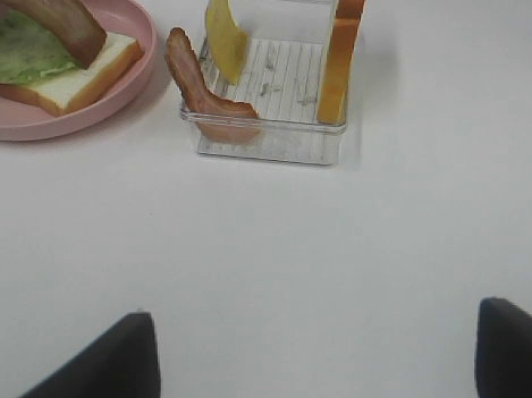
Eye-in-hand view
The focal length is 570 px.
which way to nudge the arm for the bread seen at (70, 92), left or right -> Left
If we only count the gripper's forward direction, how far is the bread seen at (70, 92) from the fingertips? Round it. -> About 0.38 m
